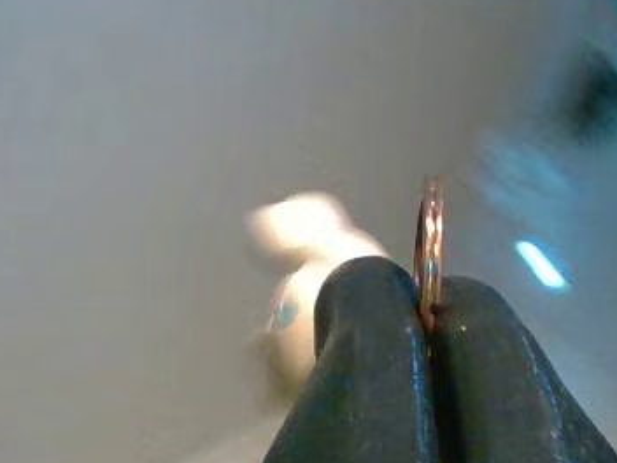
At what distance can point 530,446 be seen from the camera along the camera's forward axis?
61 millimetres

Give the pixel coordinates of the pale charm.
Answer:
(304,242)

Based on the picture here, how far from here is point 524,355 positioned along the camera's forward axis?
7.0cm

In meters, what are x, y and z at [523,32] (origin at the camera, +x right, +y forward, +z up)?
(0.253, 0.823, 0.234)

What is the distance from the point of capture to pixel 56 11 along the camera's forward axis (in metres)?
0.46

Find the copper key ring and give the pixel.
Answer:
(428, 253)

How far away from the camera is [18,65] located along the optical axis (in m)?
0.47

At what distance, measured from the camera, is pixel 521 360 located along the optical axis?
7.0cm

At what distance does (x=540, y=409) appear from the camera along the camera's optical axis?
0.209 feet

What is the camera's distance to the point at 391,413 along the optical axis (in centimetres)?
6.4

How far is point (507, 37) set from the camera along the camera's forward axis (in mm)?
814
